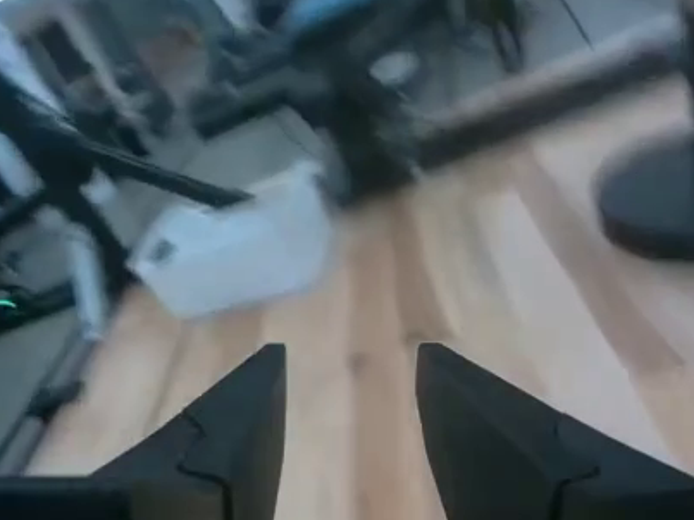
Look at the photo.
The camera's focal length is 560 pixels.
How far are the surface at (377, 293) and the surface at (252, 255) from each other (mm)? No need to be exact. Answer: around 129 millimeters
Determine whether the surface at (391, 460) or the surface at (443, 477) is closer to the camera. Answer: the surface at (443, 477)
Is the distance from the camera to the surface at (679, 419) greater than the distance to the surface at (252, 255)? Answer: nope
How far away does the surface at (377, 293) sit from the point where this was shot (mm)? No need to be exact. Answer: around 504 millimeters
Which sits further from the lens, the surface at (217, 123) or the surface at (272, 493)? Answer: the surface at (217, 123)
